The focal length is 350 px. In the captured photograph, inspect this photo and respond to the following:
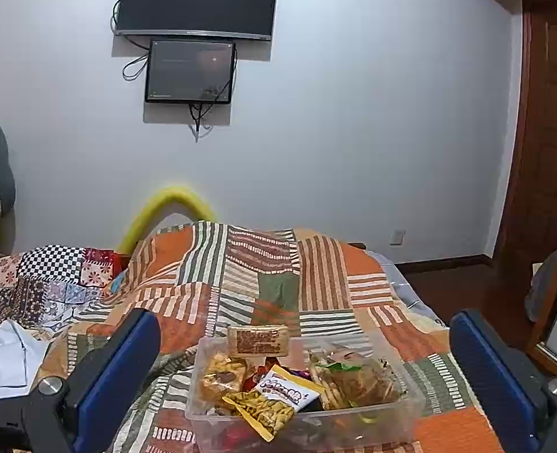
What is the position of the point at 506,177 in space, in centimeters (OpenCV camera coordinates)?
(156.9, -32.5, 204.5)

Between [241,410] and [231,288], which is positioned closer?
[241,410]

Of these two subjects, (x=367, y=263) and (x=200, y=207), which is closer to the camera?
(x=367, y=263)

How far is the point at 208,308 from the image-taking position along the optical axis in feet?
2.220

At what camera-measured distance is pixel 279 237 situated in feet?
3.352

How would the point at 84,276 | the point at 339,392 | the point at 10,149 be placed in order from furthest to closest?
the point at 10,149
the point at 84,276
the point at 339,392

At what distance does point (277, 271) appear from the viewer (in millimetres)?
853

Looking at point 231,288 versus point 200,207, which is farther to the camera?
point 200,207

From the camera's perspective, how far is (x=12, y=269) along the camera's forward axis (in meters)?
0.913

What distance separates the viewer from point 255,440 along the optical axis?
323 mm

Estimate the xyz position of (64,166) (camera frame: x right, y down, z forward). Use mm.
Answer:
(-1047, -276, 1467)

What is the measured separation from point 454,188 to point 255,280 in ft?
5.734

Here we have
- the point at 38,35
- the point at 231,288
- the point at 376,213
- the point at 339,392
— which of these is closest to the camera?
the point at 339,392

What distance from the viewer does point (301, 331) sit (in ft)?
2.341

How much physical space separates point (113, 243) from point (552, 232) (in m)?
2.489

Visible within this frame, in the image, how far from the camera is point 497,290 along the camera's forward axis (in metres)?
1.939

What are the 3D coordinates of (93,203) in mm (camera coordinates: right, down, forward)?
(-916, -103, 1561)

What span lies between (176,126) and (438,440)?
1.565 m

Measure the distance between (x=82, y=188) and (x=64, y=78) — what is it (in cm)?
53.9

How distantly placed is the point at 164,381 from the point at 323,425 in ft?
0.751

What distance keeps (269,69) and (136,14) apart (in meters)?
0.693

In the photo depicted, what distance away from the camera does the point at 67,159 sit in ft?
4.795

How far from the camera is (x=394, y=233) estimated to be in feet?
6.708
